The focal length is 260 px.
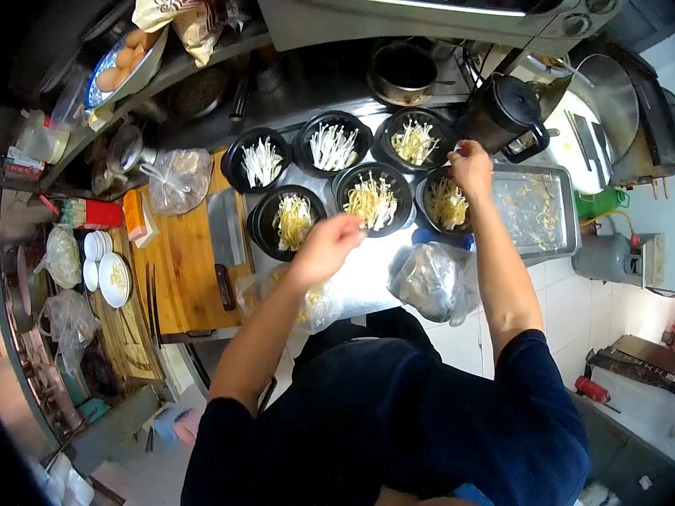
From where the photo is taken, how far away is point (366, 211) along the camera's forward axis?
60.5 cm

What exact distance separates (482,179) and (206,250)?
0.670 meters

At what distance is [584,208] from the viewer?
1.209m

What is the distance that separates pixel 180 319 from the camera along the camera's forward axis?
2.141 feet

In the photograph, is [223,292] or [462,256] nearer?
[462,256]

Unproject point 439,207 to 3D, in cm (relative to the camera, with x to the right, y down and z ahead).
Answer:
(25.0, -11.1, 59.5)

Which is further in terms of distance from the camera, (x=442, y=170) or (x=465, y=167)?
(x=442, y=170)

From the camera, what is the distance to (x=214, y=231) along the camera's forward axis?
64.9 cm

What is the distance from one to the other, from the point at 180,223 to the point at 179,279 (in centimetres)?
16.1

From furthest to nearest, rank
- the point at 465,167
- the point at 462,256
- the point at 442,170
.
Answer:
the point at 442,170
the point at 462,256
the point at 465,167

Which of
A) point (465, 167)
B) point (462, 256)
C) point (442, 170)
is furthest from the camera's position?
point (442, 170)

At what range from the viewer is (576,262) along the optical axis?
139.9 centimetres

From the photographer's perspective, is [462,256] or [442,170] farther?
[442,170]

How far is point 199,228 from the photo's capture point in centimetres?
64.2

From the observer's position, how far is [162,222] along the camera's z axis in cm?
65.6

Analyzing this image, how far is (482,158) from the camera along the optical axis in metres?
0.408

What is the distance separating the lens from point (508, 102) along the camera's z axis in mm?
388

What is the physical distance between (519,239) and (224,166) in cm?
84.6

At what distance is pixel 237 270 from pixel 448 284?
1.648 feet

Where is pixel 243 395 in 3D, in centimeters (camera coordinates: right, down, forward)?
(-14.5, 21.3, 32.9)

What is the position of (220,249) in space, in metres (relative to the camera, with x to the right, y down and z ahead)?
(-0.311, -0.007, 0.640)

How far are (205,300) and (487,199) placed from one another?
71.1 centimetres

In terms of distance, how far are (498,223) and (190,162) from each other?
27.10 inches
